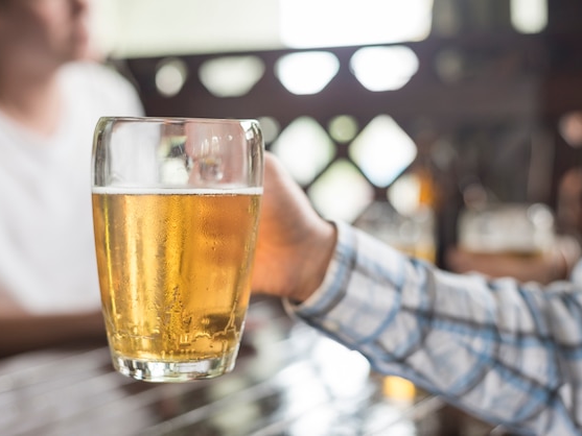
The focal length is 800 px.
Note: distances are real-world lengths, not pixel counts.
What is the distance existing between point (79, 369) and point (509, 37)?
210 cm

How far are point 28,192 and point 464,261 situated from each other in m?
1.21

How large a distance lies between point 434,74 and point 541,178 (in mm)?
549

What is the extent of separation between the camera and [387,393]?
1022mm

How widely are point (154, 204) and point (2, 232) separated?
5.65 ft

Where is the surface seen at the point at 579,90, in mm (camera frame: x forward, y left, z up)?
(2706, -967, 429)

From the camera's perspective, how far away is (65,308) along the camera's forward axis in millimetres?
2224

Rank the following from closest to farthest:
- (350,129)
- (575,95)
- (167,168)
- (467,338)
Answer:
1. (167,168)
2. (467,338)
3. (575,95)
4. (350,129)

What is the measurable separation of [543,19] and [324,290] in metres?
2.21

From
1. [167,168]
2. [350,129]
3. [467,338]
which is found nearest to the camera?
[167,168]

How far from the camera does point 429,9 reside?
3129 mm

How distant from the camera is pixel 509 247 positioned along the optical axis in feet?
6.73

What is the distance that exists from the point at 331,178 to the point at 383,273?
8.20 feet

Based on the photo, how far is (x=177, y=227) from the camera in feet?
1.94

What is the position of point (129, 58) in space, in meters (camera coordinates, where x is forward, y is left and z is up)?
(3.53, 0.71, 0.70)

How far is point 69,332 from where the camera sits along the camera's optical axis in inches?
66.7

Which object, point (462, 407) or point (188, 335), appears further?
point (462, 407)

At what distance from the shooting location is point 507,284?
3.26ft

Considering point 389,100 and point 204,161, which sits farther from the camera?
point 389,100

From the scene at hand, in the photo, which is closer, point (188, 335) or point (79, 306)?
point (188, 335)

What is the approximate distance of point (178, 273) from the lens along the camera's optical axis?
23.5 inches

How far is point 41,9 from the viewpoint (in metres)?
2.01

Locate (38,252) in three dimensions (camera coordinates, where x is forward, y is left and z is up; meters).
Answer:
(2.22, 0.70, -0.10)
